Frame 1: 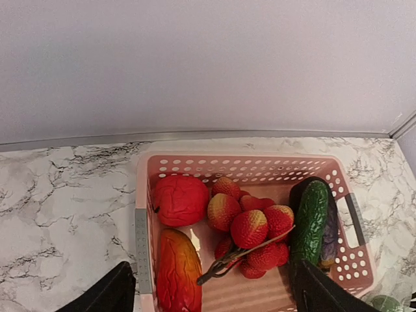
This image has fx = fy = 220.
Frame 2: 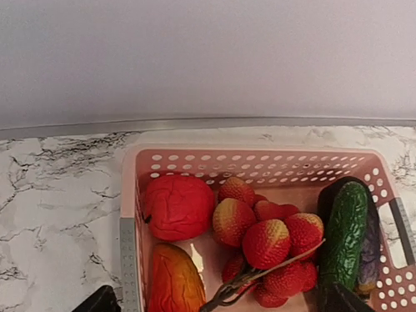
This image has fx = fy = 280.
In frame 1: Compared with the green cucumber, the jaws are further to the left in the image.
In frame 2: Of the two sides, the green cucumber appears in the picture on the right.
